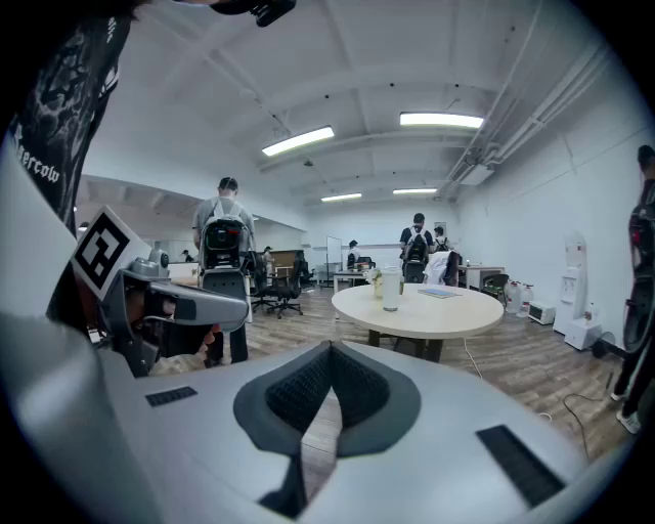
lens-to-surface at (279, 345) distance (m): 1.7
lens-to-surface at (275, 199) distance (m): 4.5
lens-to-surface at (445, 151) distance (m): 2.7
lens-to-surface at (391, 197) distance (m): 5.1
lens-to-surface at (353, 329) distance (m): 2.2
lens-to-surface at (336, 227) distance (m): 5.9
